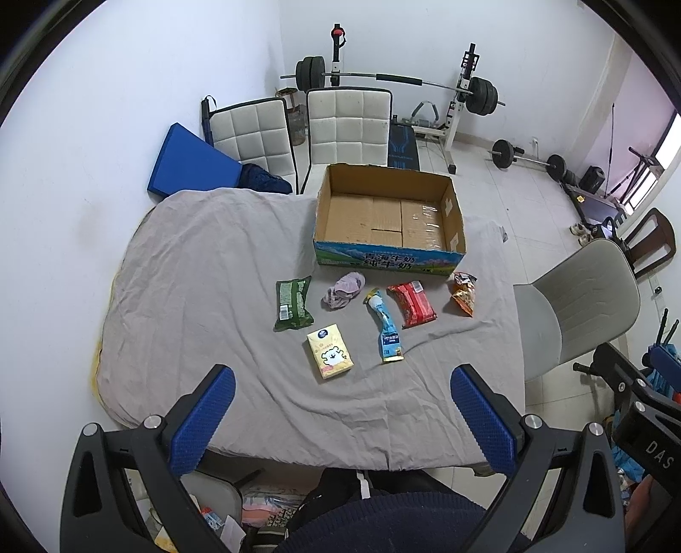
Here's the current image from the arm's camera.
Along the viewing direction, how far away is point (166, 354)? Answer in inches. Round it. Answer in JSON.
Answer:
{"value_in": 19}
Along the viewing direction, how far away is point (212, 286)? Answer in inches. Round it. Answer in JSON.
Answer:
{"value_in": 22}
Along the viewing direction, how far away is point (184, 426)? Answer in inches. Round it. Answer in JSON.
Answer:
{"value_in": 3}
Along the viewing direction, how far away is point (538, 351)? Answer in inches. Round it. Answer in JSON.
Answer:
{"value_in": 30}
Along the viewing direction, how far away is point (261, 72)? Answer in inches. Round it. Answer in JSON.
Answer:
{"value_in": 49}
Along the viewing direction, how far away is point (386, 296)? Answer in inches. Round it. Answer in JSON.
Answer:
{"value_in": 22}
